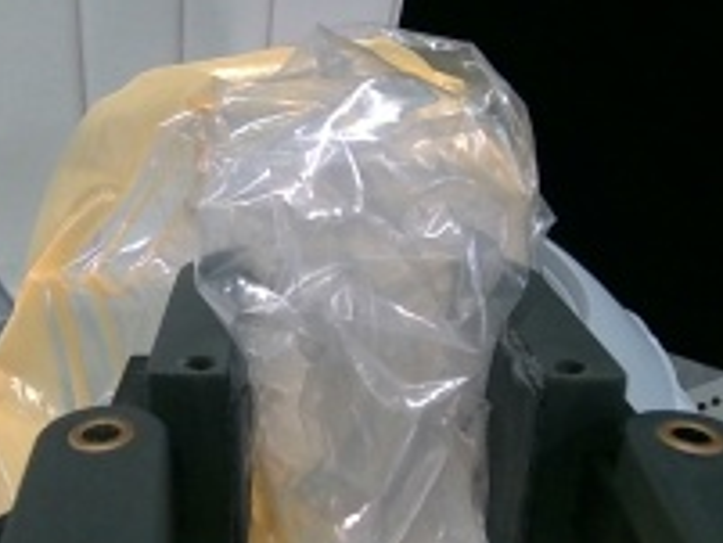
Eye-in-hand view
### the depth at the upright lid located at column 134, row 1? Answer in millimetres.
Approximately 220 millimetres

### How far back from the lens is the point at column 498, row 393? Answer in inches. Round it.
Approximately 4 inches

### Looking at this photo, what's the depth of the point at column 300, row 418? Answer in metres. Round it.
Approximately 0.09 metres

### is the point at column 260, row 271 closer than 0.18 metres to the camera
Yes

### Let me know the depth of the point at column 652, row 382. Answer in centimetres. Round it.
Approximately 22 centimetres

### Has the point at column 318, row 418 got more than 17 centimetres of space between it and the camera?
No

